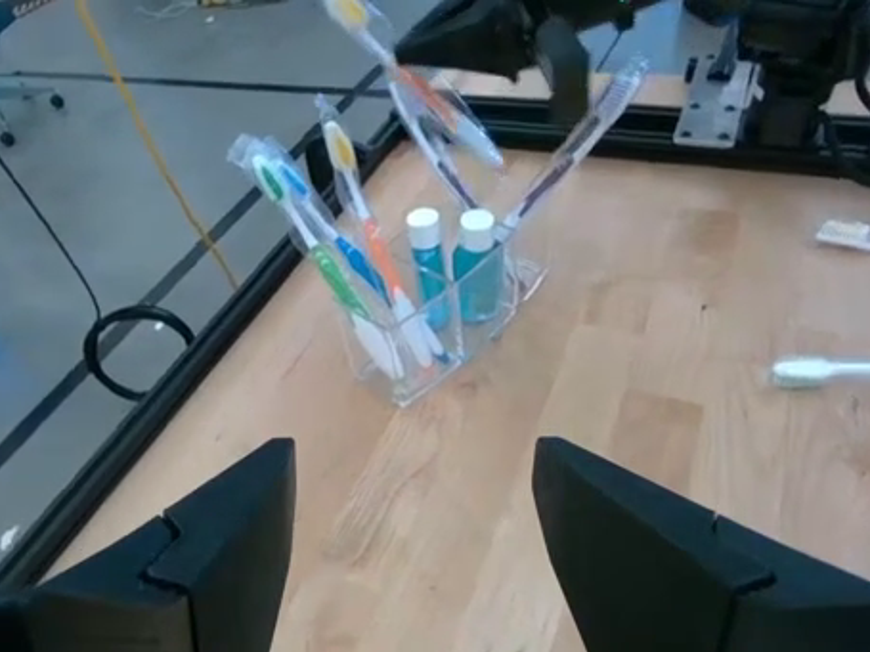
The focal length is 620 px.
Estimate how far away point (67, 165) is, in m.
2.788
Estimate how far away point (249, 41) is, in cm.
343.1
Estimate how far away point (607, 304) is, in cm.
46.7
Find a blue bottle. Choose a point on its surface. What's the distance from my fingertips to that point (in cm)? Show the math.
Where the fingertips would meet: at (412, 458), depth ≈ 11.0 cm
Blue bottle: at (475, 257), depth ≈ 42.3 cm
Ahead = object depth − fingertip depth = 42.3 − 11.0 = 31.3 cm
Right of the fingertips ≈ 7.2 cm
Down from the fingertips ≈ -8.3 cm
Distance = √(ahead² + right² + down²) = √(31.3² + 7.2² + (-8.3)²) = 33.2 cm
